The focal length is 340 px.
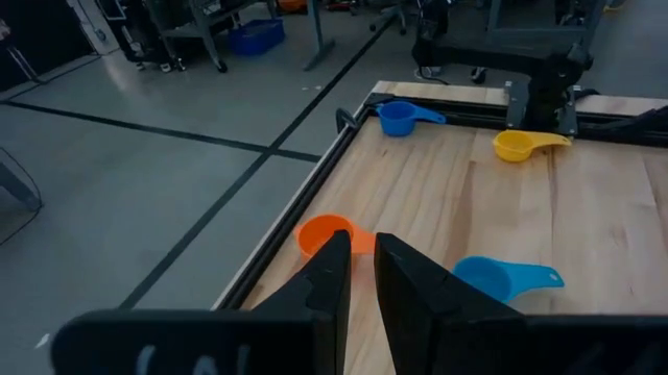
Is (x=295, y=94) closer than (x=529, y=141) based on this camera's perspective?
No

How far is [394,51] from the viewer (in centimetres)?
336.9

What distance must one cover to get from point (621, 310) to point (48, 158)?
3402 millimetres

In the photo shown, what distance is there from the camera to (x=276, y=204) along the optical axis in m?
1.866

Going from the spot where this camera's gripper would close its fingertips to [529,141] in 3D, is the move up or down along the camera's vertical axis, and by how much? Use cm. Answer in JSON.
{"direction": "up", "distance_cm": 11.1}

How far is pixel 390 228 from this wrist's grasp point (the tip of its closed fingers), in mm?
450

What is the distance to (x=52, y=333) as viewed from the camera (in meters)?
1.431

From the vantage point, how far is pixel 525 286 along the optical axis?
0.404 m

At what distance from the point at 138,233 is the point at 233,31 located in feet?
9.994

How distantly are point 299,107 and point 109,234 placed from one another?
62.04 inches

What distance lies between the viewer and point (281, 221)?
0.578 m

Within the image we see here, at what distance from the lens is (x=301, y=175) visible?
2029 mm

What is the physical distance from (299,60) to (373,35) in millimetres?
942

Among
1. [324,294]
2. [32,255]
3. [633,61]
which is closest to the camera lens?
[324,294]

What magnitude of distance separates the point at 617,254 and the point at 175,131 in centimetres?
282.8

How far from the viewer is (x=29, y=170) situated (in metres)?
2.489

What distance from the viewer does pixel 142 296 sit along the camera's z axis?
1520 mm

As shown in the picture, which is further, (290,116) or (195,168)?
(290,116)

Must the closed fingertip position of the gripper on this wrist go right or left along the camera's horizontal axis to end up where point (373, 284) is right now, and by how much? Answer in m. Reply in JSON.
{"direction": "right", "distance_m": 0.042}

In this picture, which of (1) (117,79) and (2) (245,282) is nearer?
(2) (245,282)

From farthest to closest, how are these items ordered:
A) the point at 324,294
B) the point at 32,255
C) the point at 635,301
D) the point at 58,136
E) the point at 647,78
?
the point at 58,136 → the point at 647,78 → the point at 32,255 → the point at 635,301 → the point at 324,294

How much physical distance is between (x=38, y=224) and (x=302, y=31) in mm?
3429

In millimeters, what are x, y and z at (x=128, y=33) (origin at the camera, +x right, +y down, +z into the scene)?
(-2313, -1753, 3731)

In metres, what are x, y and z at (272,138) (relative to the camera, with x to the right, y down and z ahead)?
(-0.451, -0.376, 2.414)

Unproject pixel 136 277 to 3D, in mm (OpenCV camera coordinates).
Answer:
(-960, 418, 1608)

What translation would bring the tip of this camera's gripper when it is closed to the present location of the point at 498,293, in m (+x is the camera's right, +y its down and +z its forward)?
(0.190, 0.108, 0.305)

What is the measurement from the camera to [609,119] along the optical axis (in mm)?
659
